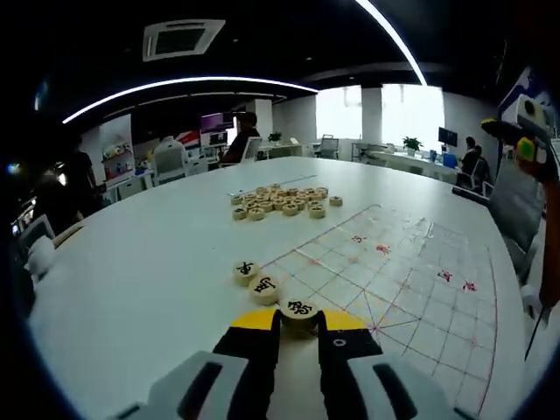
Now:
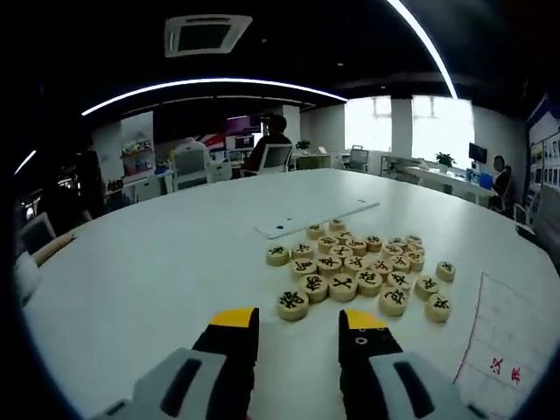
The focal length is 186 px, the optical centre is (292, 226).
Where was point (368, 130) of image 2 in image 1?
[339, 119]
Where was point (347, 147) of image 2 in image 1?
[319, 136]
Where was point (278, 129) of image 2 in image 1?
[251, 124]
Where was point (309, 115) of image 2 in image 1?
[281, 107]
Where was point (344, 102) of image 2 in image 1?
[315, 94]
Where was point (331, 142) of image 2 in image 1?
[302, 132]
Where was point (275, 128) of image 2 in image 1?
[248, 122]
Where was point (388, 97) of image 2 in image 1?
[358, 87]
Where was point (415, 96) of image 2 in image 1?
[385, 85]
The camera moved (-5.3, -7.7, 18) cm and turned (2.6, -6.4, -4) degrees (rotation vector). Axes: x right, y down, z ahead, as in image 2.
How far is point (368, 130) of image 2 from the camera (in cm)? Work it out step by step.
In image 1: (339, 119)
Lens distortion: too large to triangulate
Estimated depth ≈ 439.2 cm
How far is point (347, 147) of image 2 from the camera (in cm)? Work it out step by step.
In image 1: (319, 136)
Lens distortion: too large to triangulate
Estimated depth ≈ 511.7 cm
